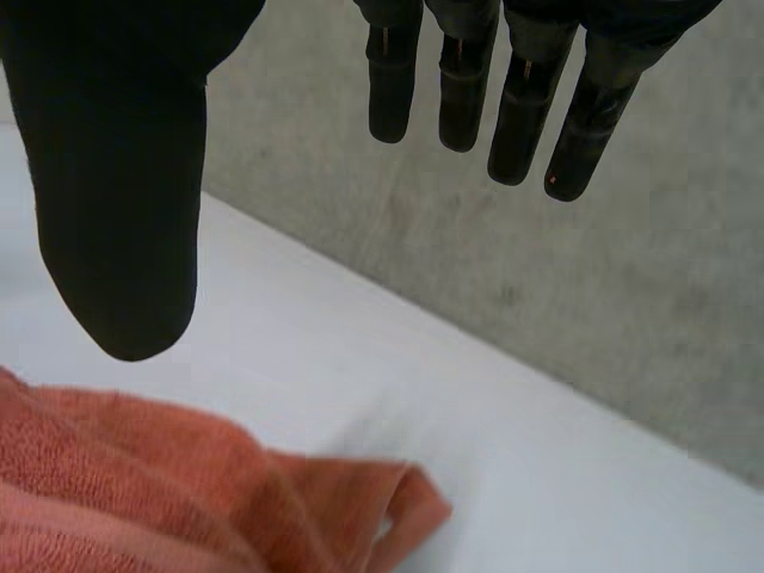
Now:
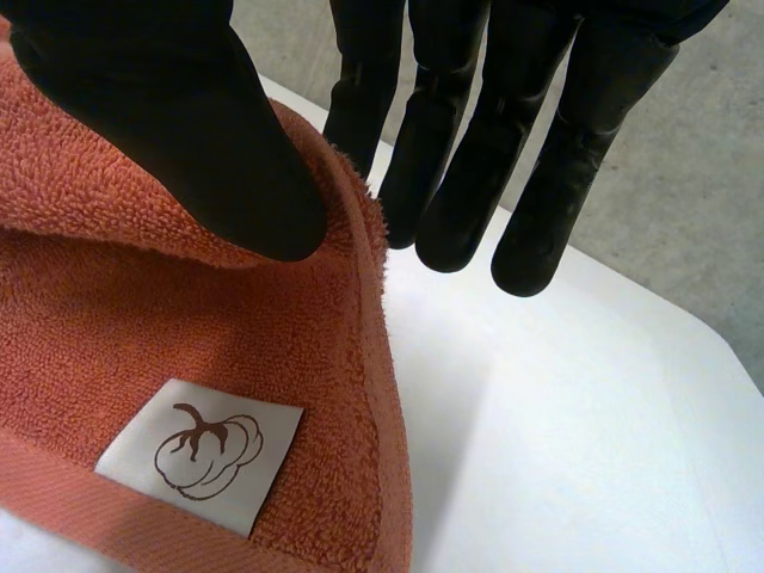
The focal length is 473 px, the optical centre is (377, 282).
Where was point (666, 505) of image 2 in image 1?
out of view
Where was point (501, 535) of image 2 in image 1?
out of view
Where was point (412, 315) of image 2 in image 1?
out of view
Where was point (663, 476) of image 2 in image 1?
out of view
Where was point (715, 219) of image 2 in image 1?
out of view
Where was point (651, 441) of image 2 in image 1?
out of view
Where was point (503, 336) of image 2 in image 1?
out of view
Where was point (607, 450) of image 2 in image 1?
out of view
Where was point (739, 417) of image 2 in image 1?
out of view
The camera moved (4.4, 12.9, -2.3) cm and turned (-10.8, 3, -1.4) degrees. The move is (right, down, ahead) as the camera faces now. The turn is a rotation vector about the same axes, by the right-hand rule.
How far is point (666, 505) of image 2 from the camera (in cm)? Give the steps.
Same point in image 1: out of view, so can't triangulate
Depth ≈ 30.0 cm
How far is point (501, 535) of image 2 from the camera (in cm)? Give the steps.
Same point in image 1: out of view, so can't triangulate
Depth ≈ 23.6 cm
